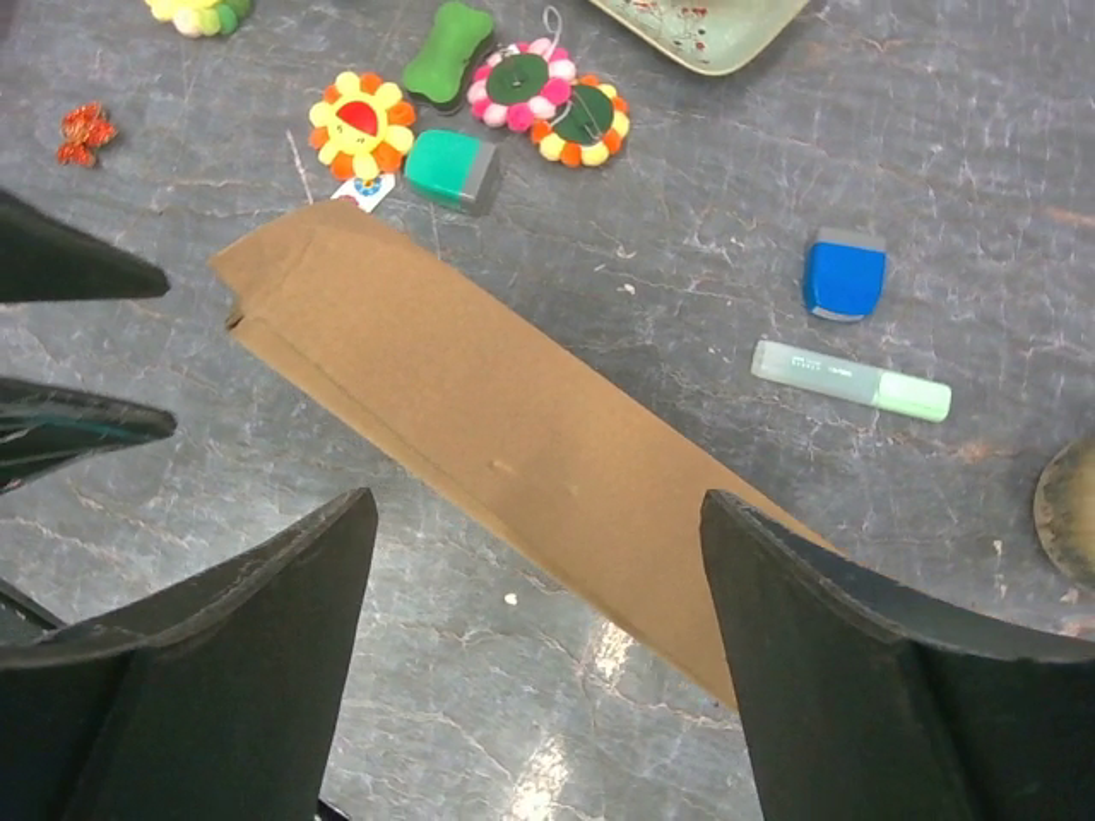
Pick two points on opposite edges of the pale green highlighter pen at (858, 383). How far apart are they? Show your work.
Actual span: about 11.6 cm
Endpoints: (753, 357), (949, 406)
Span in the image = sqrt((949 - 753)^2 + (406 - 357)^2) = 202 px
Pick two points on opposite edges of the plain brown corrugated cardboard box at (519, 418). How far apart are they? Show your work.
Actual span: about 6.2 cm
Endpoints: (456, 503), (569, 352)
Span in the image = sqrt((569 - 456)^2 + (503 - 352)^2) = 189 px
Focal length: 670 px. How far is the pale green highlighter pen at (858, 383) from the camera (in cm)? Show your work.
Distance = focal length * actual span / span in the image = 670 * 11.6 / 202 = 38.5 cm
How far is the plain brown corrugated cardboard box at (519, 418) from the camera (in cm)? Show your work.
Distance = focal length * actual span / span in the image = 670 * 6.2 / 189 = 22.0 cm
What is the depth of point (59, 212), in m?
0.441
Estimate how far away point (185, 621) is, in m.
0.079
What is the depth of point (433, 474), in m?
0.213
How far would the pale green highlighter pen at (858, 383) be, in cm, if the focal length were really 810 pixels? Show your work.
Distance = focal length * actual span / span in the image = 810 * 11.6 / 202 = 46.5 cm
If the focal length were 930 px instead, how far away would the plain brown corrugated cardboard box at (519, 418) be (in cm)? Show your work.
Distance = focal length * actual span / span in the image = 930 * 6.2 / 189 = 30.5 cm
